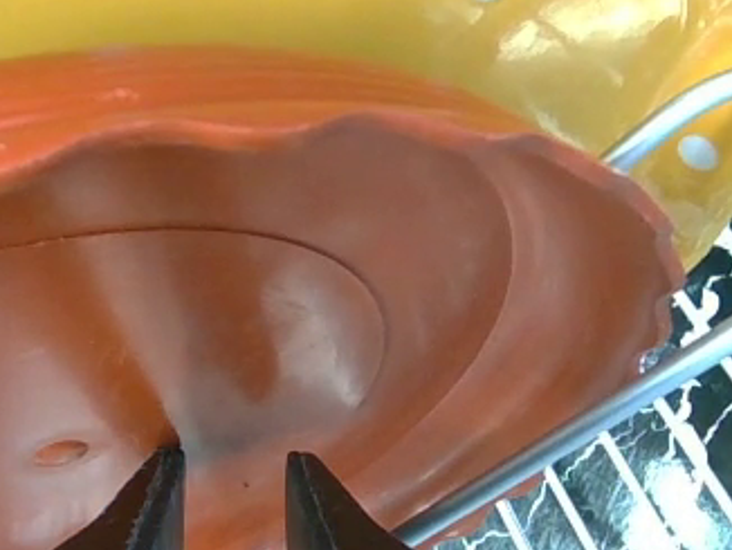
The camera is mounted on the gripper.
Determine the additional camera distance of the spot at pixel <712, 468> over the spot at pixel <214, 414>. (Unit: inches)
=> 7.7 inches
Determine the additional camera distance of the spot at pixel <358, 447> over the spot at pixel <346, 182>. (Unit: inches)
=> 1.8 inches
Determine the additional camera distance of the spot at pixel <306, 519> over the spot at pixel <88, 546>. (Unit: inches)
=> 0.9 inches
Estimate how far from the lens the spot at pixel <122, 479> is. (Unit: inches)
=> 5.8 inches
